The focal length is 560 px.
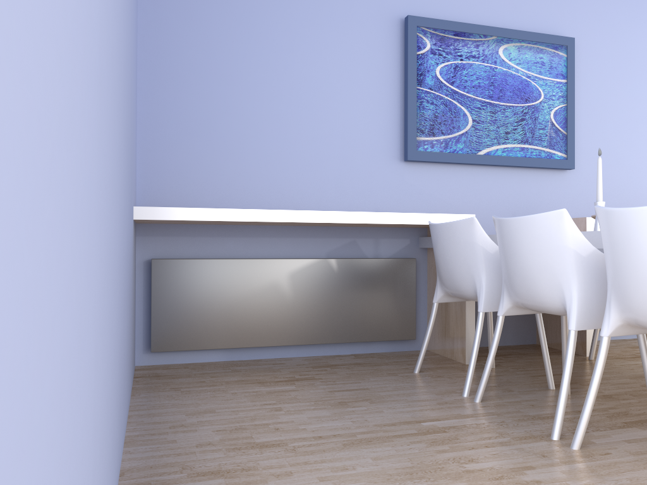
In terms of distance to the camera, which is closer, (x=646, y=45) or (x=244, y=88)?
(x=244, y=88)

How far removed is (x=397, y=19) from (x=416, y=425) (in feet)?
8.36

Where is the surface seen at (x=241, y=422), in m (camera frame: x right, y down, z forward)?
(-0.30, 0.67, 2.08)

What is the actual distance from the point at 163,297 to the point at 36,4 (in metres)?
2.72

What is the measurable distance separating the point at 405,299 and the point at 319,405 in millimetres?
1285

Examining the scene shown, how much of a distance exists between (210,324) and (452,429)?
1.55 metres

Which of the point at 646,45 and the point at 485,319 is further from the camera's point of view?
the point at 646,45

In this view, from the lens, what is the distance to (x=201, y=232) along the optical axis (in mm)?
3166

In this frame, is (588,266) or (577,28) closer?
(588,266)

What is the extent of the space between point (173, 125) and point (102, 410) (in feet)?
7.71

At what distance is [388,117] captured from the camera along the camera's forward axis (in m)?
3.50

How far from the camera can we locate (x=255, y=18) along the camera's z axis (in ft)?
10.7

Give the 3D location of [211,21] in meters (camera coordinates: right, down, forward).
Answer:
(-0.63, -1.26, 3.19)

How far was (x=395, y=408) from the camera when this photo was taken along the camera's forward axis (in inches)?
89.1

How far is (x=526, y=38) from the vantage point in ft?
12.2

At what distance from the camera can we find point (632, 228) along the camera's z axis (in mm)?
1620

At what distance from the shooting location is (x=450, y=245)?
264cm

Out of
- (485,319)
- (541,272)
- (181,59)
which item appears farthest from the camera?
(485,319)

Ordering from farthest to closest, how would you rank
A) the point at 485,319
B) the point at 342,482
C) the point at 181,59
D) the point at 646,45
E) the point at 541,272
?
the point at 646,45 → the point at 485,319 → the point at 181,59 → the point at 541,272 → the point at 342,482

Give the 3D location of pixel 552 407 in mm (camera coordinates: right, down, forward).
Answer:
(936, 675, 2290)

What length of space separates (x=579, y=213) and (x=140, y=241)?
9.62ft

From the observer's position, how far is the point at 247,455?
1.75 meters

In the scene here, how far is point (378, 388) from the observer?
259 centimetres
